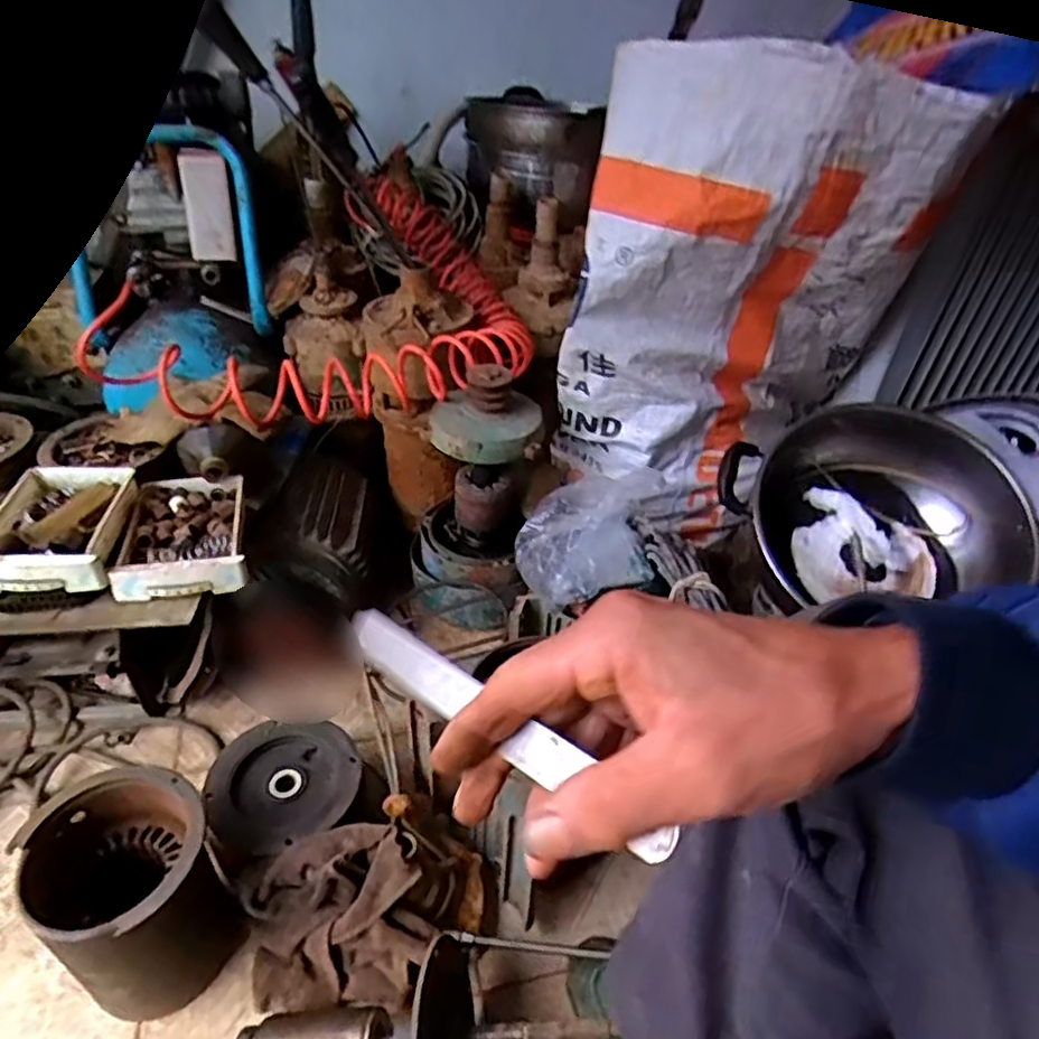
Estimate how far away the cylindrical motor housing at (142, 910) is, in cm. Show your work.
Endpoints: (83, 780), (169, 1015)
True span ≈ 22.1 cm
Span in pixels = √((169 - 83)² + (1015 - 780)²) = 250 px
Focal length ≈ 700 px
Distance from the camera = focal length × true span / span in pixels = 700 × 22.1 / 250 = 61.9 cm
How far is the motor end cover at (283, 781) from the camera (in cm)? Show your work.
Endpoints: (203, 786), (360, 786)
True span ≈ 15.5 cm
Span in pixels = 360 - 203 = 157 px
Distance from the camera = focal length × true span / span in pixels = 700 × 15.5 / 157 = 69.1 cm
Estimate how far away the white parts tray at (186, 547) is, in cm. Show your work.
Endpoints: (107, 573), (248, 573)
True span ≈ 16.0 cm
Span in pixels = 248 - 107 = 141 px
Distance from the camera = focal length × true span / span in pixels = 700 × 16.0 / 141 = 79.4 cm
